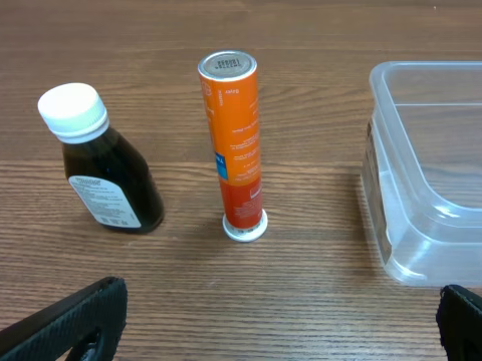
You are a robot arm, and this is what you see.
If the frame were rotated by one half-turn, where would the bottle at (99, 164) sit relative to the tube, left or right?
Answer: Right
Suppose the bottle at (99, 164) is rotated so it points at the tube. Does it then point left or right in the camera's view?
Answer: Right
